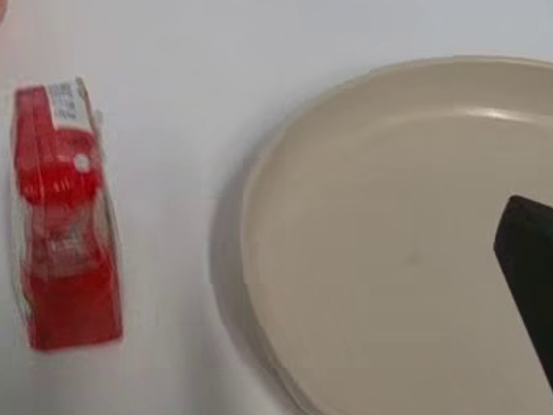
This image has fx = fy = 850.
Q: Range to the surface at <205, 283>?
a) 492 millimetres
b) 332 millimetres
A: b
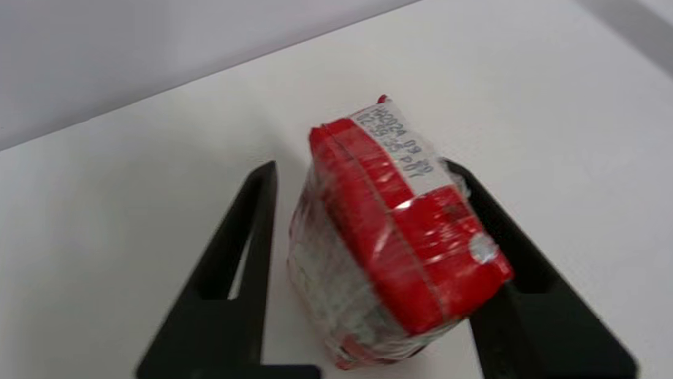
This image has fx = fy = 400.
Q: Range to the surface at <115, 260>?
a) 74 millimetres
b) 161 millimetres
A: b
